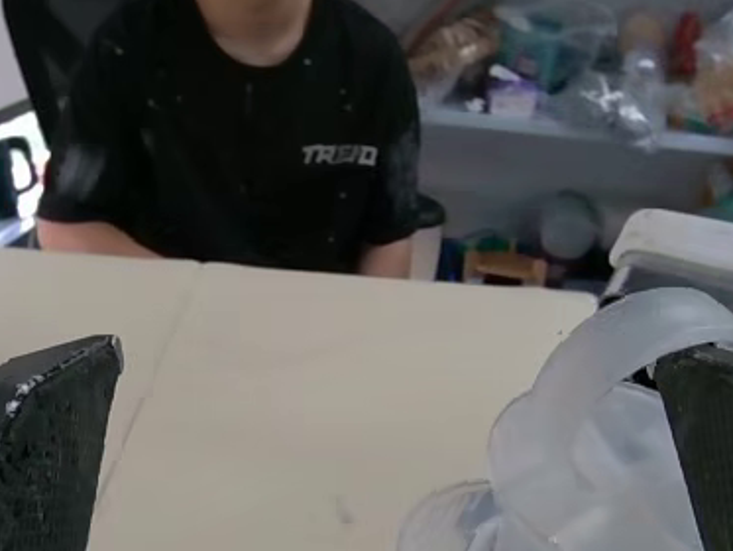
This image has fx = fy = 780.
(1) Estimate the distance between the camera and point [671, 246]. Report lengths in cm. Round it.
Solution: about 18 cm
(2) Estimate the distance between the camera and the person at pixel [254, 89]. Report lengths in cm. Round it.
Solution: about 91 cm
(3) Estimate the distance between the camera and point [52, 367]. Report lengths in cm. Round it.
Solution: about 8 cm
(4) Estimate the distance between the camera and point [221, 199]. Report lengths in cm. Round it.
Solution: about 95 cm
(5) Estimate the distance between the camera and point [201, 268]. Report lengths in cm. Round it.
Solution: about 75 cm
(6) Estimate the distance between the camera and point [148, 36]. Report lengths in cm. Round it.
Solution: about 89 cm
